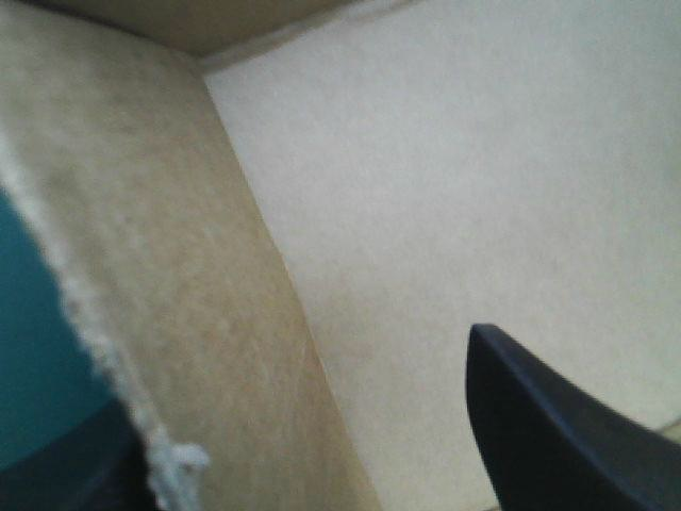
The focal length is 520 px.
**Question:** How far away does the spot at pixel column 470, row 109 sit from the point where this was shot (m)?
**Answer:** 0.187m

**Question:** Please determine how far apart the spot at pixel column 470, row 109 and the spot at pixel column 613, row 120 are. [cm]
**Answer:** 5.3cm

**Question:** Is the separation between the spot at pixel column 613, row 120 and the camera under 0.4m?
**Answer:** yes

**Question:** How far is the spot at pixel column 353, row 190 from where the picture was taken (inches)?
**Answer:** 7.3in

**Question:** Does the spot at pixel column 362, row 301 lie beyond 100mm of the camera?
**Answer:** yes

